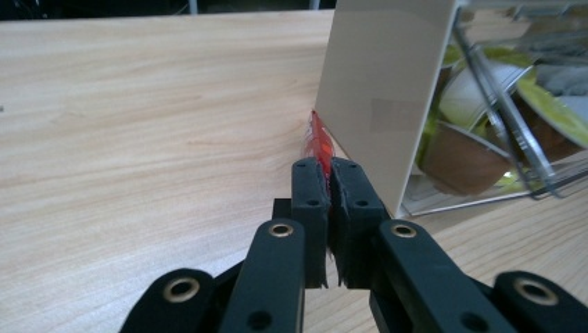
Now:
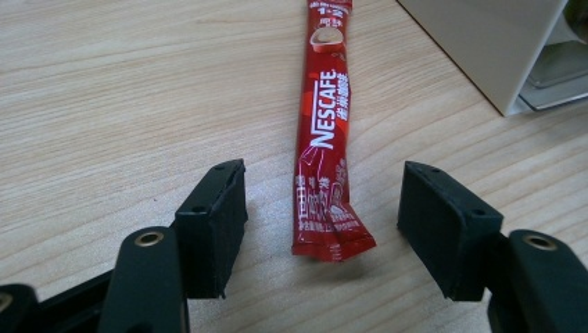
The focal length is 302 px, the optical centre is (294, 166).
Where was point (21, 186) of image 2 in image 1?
[57, 274]
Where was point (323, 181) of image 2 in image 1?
hidden
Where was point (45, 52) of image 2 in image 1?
[69, 164]
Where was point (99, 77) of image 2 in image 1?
[114, 185]
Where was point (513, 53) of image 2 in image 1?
[394, 182]
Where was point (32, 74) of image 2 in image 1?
[60, 182]
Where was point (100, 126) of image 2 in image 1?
[117, 226]
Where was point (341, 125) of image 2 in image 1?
hidden
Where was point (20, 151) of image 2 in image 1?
[54, 246]
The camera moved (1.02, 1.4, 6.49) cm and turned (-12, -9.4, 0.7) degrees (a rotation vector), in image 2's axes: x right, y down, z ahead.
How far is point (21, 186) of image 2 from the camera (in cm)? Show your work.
Match in image 1: (57, 274)
Lens distortion: small
Corrected for the turn = (57, 274) rotated by (12, 9.4, -0.7) degrees = (138, 202)
Disparity in x = 138 - 21 = 117 px
Pixels from centre = 138 - 294 = -156 px
Depth = (focal length × move right - pixels from centre × move ahead) / disparity = (302 × 1.02 - (-156) × 6.49) / 117 = (308.04 - (-1012.44)) / 117 = 1320.48 / 117 = 11.3 cm
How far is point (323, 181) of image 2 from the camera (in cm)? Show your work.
Match in image 1: hidden, so can't triangulate
Depth ≈ 10.5 cm
